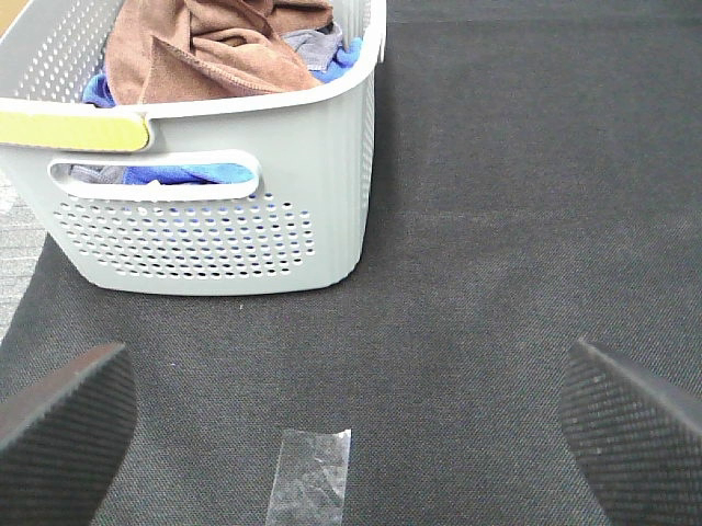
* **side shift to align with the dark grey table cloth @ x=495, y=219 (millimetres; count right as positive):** +130
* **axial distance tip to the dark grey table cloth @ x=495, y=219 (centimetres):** 34
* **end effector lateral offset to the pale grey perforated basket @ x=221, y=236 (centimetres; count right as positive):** -8
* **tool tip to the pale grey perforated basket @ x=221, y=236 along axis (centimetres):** 23
